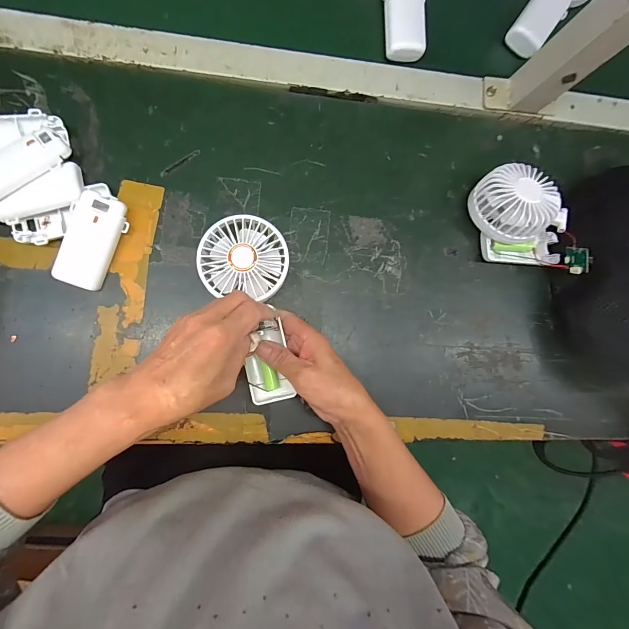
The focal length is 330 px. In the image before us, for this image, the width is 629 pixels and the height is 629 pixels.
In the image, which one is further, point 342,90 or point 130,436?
point 342,90

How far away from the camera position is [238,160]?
1.206 feet

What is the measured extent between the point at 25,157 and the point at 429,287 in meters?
0.44

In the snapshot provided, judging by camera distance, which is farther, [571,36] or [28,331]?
[571,36]

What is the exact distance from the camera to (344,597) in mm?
220

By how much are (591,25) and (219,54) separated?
36.7 cm

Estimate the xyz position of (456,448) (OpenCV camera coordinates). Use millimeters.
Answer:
(465, 444, 1163)

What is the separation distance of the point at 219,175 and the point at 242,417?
266 millimetres

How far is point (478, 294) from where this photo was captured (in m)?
0.42

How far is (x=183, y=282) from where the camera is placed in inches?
13.55

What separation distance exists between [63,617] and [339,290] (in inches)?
13.06

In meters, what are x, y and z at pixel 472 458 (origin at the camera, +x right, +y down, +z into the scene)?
(0.513, 0.474, 1.157)

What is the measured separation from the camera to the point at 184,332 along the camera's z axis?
0.834 ft

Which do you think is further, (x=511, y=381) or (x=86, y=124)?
(x=511, y=381)

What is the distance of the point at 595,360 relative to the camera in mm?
426

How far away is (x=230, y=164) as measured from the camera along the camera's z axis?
1.201 ft

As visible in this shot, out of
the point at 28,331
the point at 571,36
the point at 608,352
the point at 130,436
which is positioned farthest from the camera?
the point at 608,352

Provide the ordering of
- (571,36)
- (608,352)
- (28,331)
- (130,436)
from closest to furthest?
(130,436) < (28,331) < (571,36) < (608,352)

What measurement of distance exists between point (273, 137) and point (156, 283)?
21.2 centimetres

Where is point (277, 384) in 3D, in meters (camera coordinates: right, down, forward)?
(-0.039, 0.071, 0.336)

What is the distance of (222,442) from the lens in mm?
342

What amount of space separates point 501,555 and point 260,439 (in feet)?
4.08

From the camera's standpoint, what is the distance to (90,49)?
33.1 cm
